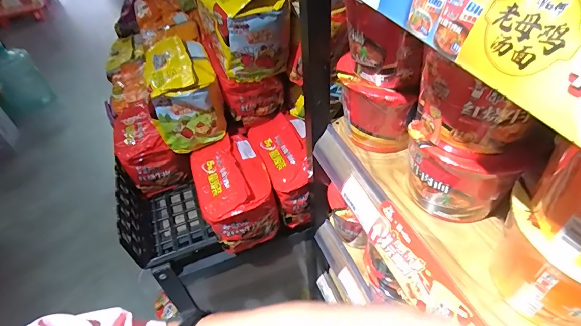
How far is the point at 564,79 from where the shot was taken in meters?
0.158

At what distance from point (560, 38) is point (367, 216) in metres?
0.317

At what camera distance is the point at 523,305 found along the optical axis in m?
0.325

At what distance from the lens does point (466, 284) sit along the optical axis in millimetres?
350

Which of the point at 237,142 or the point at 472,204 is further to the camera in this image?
the point at 237,142

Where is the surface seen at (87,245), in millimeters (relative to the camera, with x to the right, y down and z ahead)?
(-1039, 424, 1787)

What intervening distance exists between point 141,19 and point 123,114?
0.233 metres

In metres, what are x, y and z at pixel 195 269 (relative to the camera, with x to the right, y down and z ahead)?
(-0.206, 0.232, 0.755)

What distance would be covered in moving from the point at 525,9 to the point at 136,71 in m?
0.901

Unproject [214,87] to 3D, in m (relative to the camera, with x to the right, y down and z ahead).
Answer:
(-0.139, -0.140, 0.641)

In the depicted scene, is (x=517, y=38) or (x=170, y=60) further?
(x=170, y=60)

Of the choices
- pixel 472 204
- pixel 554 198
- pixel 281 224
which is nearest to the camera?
pixel 554 198

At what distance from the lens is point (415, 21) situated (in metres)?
0.233

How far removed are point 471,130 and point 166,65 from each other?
0.559 meters

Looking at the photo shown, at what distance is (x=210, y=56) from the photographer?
2.294ft

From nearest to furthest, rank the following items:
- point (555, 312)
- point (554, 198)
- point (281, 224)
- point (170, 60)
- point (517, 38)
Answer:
point (517, 38) → point (554, 198) → point (555, 312) → point (170, 60) → point (281, 224)

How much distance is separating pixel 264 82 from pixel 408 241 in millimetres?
418

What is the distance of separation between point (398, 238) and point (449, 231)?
0.059 meters

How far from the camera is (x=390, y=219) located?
41.0 centimetres

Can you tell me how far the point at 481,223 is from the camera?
15.76 inches

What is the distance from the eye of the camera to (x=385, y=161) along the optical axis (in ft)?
1.570

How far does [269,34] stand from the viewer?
0.572 metres
